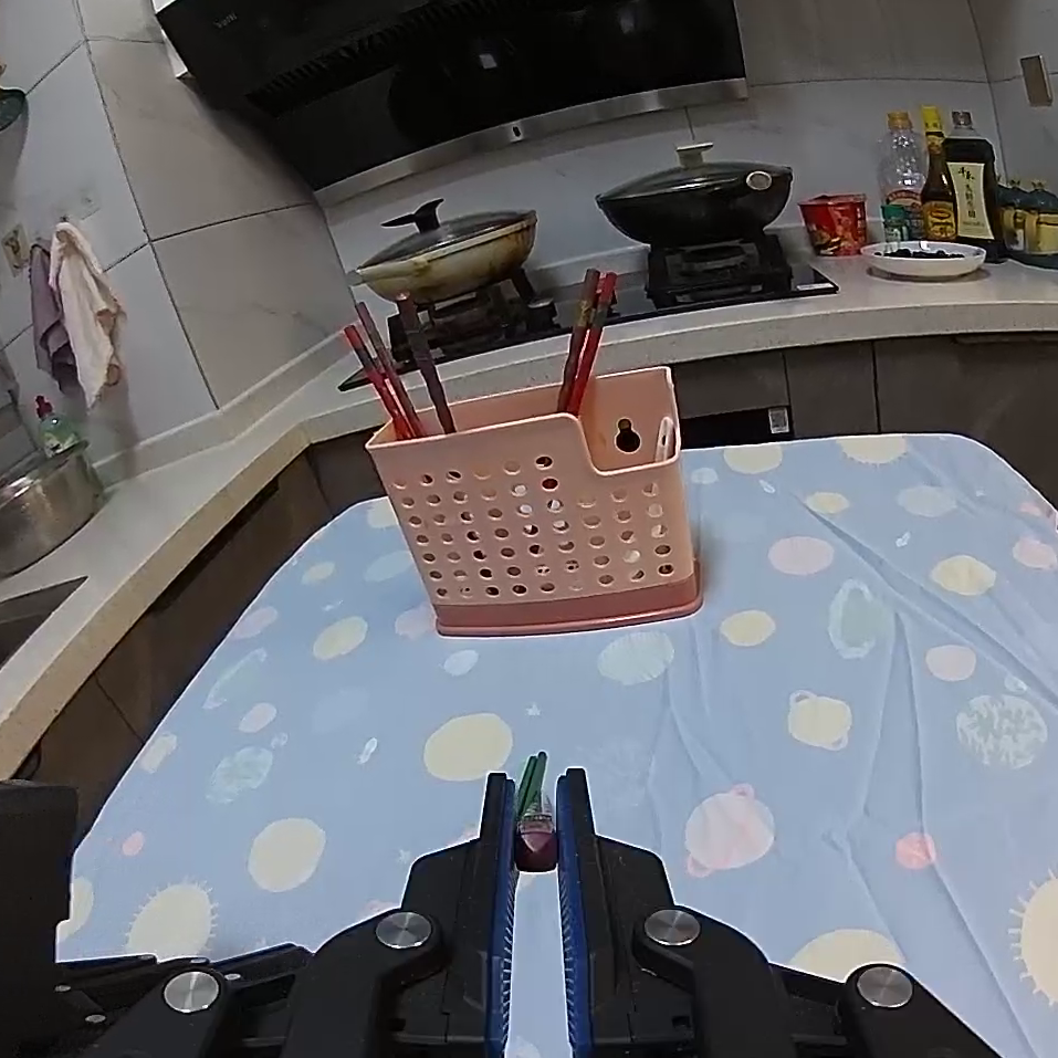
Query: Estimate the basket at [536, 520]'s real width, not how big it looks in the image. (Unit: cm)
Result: 17.8 cm
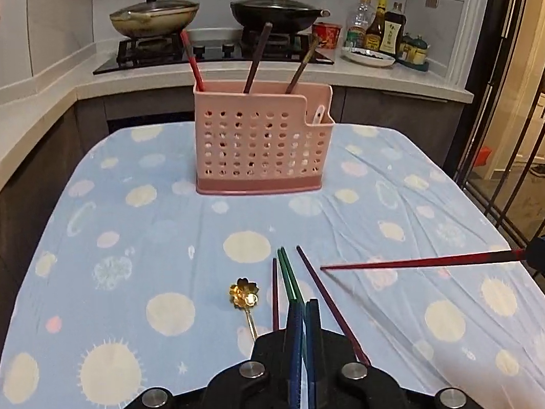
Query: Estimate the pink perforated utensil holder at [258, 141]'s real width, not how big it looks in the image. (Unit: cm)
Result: 17.7 cm
